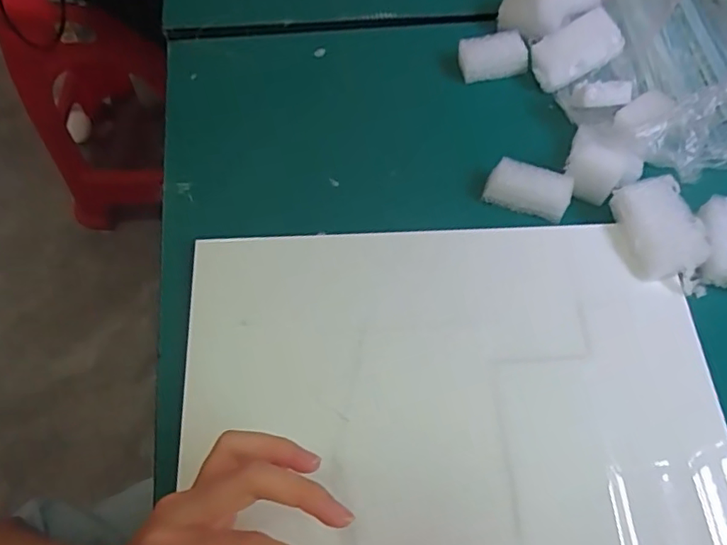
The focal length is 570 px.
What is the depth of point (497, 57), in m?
0.42
